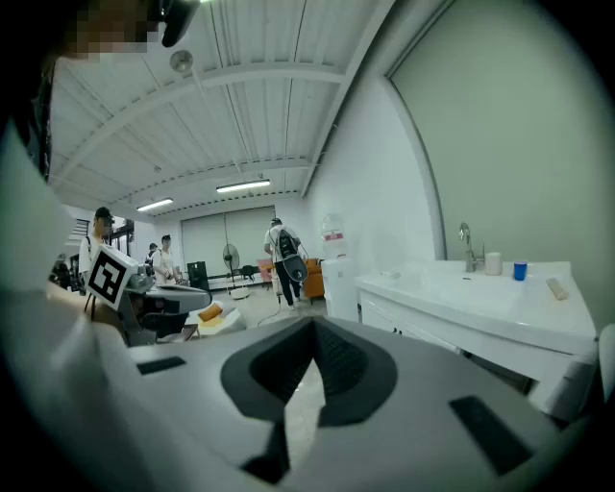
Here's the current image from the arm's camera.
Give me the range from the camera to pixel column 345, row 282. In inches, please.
56.9 inches
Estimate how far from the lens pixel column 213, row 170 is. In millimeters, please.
2526 millimeters
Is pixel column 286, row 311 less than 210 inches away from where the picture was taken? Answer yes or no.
Yes
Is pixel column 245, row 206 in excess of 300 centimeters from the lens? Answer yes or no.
Yes
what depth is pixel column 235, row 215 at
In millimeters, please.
4288 millimeters
